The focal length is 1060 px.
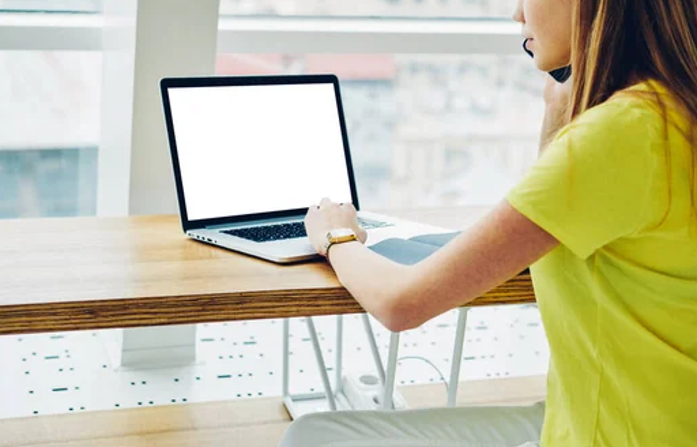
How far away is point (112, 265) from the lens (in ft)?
5.40

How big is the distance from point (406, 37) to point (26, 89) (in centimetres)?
110

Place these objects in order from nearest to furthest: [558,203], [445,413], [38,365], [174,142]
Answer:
[558,203] → [445,413] → [174,142] → [38,365]

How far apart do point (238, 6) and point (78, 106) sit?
55cm

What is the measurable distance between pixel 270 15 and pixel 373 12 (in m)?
0.34

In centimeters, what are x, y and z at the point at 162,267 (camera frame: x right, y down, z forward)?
(-29, 7, 164)

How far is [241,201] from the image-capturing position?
6.33 ft

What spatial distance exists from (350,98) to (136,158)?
916 millimetres

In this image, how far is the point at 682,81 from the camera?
1.26 m

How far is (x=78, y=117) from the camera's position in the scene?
308 cm

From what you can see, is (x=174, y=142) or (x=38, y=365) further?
(x=38, y=365)

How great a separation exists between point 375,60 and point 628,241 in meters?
2.12

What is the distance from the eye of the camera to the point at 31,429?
99.1 inches

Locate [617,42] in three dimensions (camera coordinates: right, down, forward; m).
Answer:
(0.32, -0.22, 1.28)

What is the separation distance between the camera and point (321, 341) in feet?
10.6

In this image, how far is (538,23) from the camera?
1.41m

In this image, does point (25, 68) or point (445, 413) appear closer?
point (445, 413)

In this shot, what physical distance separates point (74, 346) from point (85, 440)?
23.1 inches

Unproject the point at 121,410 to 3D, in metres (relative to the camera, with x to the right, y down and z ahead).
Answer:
(-0.56, 0.47, 2.64)

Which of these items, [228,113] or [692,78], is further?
[228,113]

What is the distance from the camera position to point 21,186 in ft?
10.2

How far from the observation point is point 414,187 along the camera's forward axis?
3.60 meters

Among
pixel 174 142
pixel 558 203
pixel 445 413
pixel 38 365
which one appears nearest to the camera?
pixel 558 203
